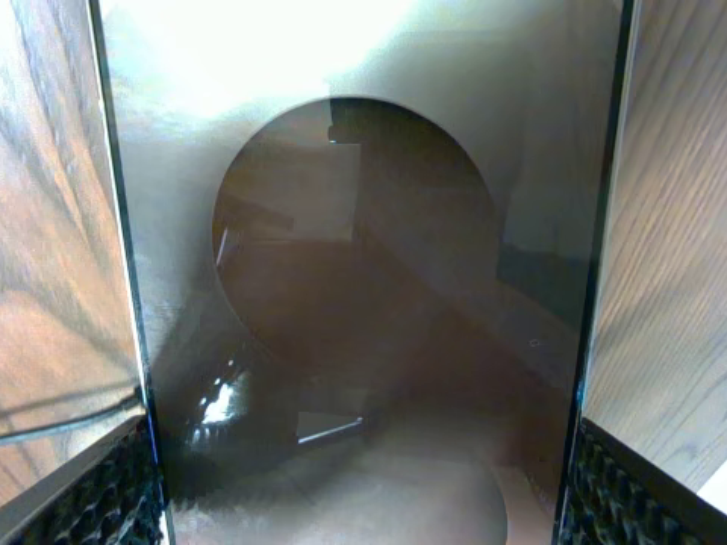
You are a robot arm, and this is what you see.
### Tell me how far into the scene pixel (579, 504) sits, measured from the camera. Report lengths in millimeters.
approx. 78 millimeters

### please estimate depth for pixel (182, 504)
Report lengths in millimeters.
approx. 94 millimeters

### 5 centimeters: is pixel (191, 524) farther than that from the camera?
yes

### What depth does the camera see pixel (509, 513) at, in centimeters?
approx. 9.2 centimeters

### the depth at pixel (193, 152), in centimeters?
approx. 7.5 centimeters

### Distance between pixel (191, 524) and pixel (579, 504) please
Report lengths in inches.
approx. 2.8 inches

